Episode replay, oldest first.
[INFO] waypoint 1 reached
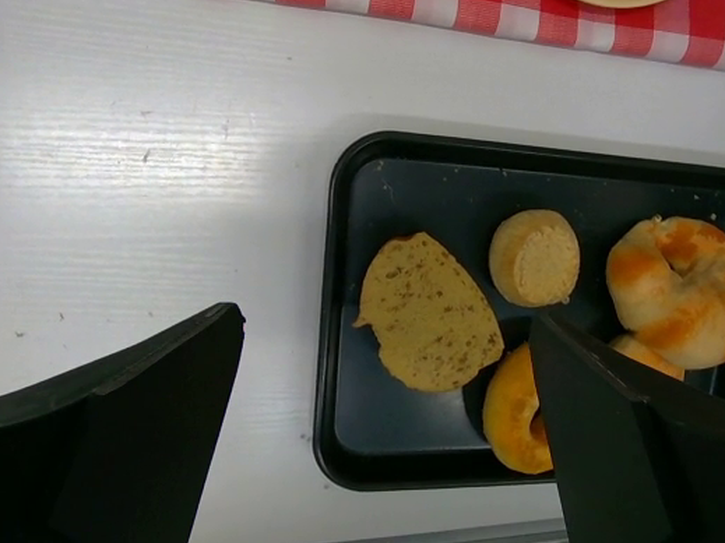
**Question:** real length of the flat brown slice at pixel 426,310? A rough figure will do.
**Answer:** 11 cm

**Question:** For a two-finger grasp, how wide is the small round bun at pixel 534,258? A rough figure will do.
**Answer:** 6 cm

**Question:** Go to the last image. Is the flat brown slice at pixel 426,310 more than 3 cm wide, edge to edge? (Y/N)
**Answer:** Y

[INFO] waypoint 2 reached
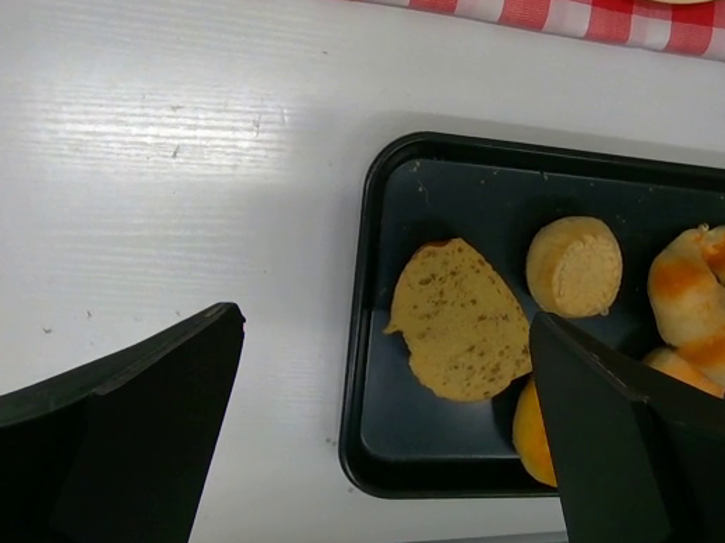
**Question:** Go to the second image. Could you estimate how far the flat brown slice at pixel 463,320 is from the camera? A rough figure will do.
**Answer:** 35 cm

